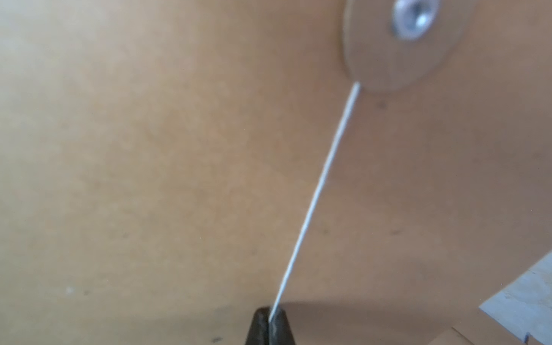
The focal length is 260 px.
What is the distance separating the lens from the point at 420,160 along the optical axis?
6.7 centimetres

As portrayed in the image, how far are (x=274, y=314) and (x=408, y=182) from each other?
0.060m

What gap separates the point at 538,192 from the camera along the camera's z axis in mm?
87

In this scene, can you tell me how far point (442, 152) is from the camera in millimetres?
67

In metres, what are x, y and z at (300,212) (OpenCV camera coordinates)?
(0.006, 0.010, 0.068)

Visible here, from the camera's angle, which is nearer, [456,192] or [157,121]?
[157,121]

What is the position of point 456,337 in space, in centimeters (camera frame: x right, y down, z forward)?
(23.3, 20.0, 33.6)

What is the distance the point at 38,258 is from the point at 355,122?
80 millimetres

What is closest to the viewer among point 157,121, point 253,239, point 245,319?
point 157,121

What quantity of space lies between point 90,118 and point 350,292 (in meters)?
0.092

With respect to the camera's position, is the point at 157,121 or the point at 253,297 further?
the point at 253,297

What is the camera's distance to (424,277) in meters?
0.100

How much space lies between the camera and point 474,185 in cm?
7.7

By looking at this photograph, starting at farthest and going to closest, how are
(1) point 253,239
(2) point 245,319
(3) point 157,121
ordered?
(2) point 245,319 → (1) point 253,239 → (3) point 157,121

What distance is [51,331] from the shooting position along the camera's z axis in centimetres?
7.3

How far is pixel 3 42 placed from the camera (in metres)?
0.037

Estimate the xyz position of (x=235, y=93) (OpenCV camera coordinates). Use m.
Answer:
(-0.008, -0.014, 0.048)

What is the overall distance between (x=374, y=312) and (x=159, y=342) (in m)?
0.085

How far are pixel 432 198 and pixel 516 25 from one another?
4.1 cm

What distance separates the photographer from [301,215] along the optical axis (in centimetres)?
6.8

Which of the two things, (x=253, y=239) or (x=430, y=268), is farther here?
(x=430, y=268)

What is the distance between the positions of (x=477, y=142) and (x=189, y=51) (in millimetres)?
73

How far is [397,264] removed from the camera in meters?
0.091
